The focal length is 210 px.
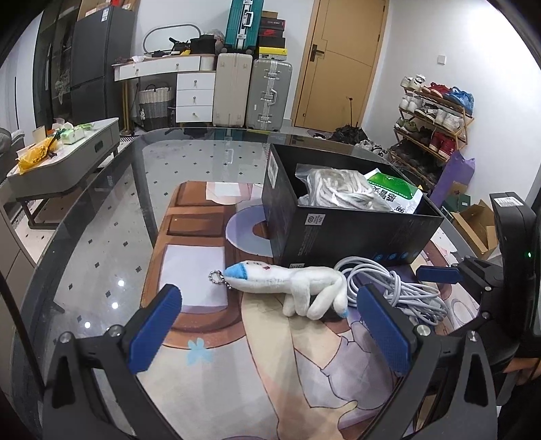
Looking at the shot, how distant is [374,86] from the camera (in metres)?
1.999

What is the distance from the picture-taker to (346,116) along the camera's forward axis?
2277mm

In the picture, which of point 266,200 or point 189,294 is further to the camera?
point 266,200

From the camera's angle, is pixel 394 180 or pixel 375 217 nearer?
pixel 375 217

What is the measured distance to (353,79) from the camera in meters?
1.956

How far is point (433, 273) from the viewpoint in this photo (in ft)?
0.572

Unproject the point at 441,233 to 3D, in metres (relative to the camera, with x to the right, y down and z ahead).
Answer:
(0.312, 0.023, 0.286)

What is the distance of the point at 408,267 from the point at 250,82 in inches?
73.37

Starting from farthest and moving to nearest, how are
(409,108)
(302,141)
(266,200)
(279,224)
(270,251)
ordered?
1. (409,108)
2. (302,141)
3. (266,200)
4. (270,251)
5. (279,224)

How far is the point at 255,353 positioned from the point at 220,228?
0.420 ft

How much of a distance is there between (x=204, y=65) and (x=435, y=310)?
6.600 feet

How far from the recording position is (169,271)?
160mm

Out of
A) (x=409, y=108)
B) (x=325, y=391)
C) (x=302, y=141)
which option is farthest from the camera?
(x=409, y=108)

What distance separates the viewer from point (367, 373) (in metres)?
0.114

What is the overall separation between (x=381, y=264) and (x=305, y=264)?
0.309 ft

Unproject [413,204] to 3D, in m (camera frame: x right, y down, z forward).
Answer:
(0.148, -0.016, 0.181)

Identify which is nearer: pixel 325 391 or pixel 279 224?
pixel 325 391

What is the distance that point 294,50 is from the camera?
170.2cm

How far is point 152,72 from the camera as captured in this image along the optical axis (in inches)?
49.96

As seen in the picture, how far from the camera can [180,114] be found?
162.6cm

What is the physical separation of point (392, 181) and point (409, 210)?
0.047m

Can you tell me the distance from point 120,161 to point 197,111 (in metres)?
1.616

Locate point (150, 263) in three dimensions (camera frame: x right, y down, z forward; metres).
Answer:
(-0.106, 0.038, 0.162)
